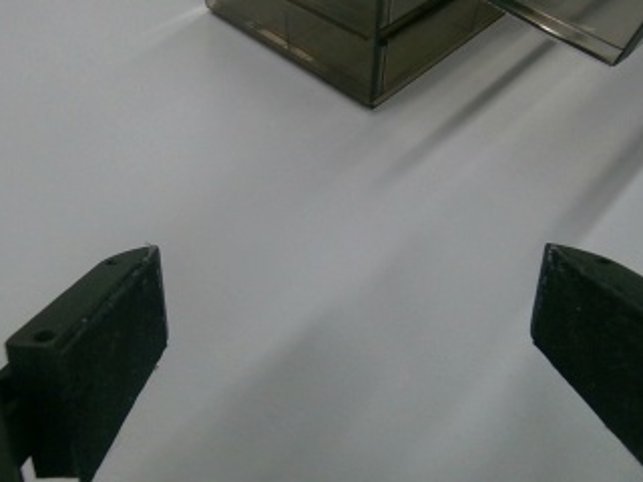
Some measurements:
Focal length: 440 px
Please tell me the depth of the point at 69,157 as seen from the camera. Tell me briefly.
Maybe 7.8 inches.
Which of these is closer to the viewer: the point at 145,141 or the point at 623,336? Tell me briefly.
The closer one is the point at 623,336.
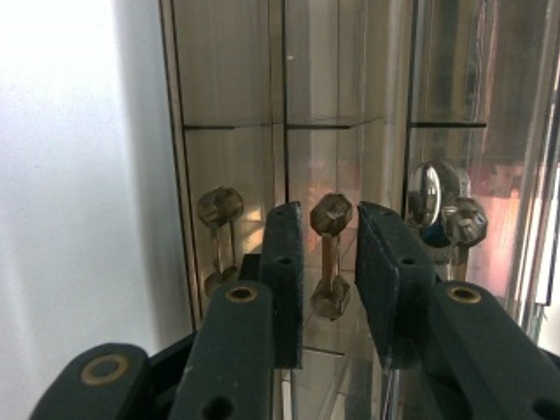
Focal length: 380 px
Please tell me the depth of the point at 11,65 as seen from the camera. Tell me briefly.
Maybe 3.0 inches.
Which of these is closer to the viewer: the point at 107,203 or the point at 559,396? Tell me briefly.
The closer one is the point at 559,396.
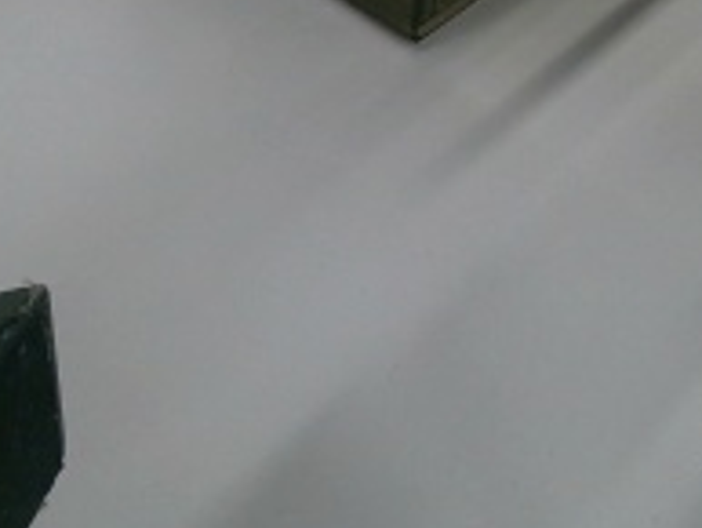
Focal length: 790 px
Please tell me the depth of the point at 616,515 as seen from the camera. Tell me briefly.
Maybe 5.8 inches.
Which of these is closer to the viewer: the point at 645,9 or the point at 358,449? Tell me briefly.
The closer one is the point at 358,449.
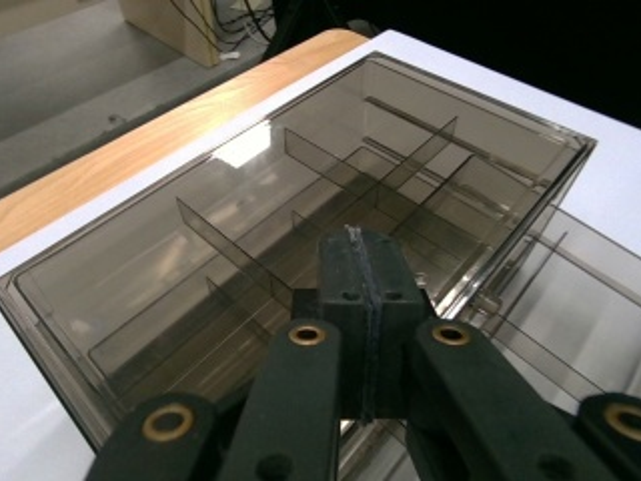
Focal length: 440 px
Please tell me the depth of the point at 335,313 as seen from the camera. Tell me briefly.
Maybe 3.2 inches.
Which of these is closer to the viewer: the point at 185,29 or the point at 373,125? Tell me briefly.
The closer one is the point at 373,125.
